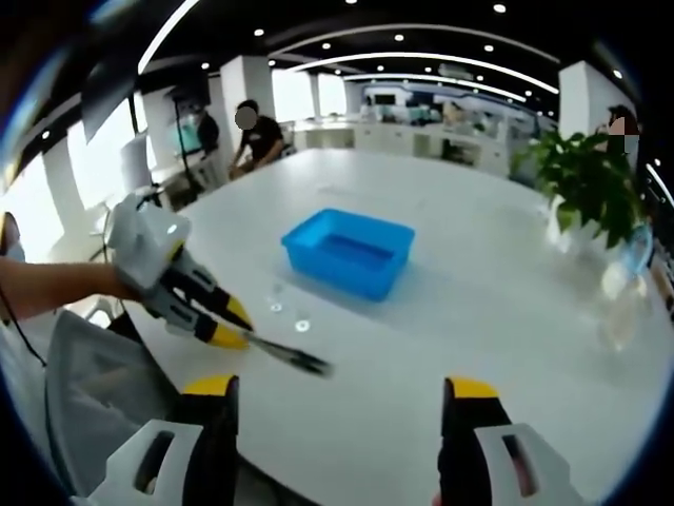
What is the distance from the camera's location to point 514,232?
1.360ft

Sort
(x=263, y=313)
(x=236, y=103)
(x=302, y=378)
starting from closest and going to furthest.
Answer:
(x=302, y=378) → (x=263, y=313) → (x=236, y=103)

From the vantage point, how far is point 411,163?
2.692ft

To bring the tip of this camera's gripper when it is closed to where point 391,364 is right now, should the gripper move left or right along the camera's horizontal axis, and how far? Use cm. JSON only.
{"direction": "right", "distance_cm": 5.3}

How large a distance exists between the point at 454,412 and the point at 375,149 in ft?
9.095

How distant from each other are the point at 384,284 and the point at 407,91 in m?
5.497

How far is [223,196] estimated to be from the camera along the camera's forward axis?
68.0cm

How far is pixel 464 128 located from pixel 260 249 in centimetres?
455.6

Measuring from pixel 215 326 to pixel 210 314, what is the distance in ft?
0.309

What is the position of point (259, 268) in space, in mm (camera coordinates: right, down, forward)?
(-135, -1, 363)

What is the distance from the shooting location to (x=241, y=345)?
0.236 metres

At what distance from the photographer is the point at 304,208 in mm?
528

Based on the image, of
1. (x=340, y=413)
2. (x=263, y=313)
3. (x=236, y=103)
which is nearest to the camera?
(x=340, y=413)

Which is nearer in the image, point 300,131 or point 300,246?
point 300,246

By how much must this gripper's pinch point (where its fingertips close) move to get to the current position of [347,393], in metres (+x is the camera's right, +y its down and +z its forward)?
(0.004, 0.065, 0.077)

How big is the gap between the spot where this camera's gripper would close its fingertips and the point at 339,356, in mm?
117

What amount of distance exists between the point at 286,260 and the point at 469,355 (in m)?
0.311

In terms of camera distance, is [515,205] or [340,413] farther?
[515,205]

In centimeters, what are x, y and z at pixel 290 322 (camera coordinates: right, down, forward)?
(-6.3, 6.8, 27.7)

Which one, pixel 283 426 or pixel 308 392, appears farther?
pixel 308 392

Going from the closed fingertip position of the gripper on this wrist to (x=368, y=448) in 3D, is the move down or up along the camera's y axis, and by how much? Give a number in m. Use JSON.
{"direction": "down", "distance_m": 0.104}

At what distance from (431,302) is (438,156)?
4398mm

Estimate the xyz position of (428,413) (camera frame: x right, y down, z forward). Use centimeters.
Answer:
(8.8, 14.4, 17.6)

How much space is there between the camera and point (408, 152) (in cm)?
223.2

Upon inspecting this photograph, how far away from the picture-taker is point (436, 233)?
1.363 feet

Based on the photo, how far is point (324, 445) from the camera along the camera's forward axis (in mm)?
161

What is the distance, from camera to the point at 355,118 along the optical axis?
13.394ft
